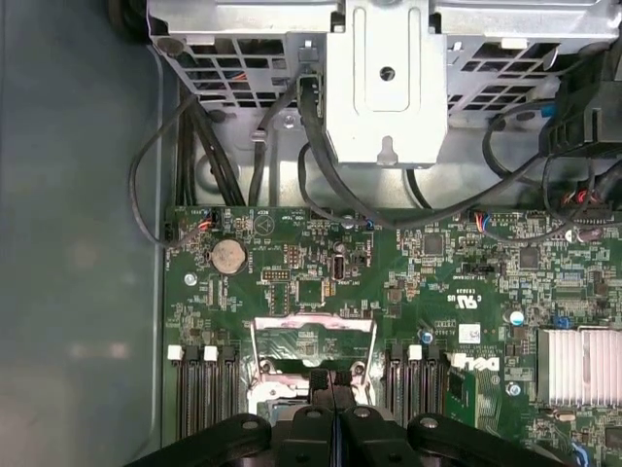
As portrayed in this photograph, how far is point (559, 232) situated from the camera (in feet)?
0.713

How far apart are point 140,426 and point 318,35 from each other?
215 mm

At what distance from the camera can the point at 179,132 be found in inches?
9.79

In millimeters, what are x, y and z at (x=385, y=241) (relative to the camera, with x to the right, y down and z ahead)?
(46, 2, 232)

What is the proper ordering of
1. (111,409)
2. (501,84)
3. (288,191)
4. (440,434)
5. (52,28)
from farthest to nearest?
(288,191), (501,84), (111,409), (52,28), (440,434)

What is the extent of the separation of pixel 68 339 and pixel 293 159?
15.9 centimetres

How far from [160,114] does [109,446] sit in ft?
0.582

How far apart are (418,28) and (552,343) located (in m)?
0.186

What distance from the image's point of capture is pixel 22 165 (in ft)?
0.393

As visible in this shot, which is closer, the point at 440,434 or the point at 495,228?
the point at 440,434

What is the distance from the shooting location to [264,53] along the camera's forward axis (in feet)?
0.566

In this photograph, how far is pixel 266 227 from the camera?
9.18 inches

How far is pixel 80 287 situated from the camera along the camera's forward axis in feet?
0.501

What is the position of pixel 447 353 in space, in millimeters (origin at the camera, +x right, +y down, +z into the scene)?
(80, 67, 222)

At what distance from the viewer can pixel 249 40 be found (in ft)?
0.535

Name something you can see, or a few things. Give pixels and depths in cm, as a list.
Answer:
- open cpu cover [313, 325]: 23.1 cm
- green motherboard [437, 262]: 23.2 cm

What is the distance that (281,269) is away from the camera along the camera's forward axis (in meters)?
0.232

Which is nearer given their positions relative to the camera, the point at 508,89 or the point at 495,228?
the point at 508,89
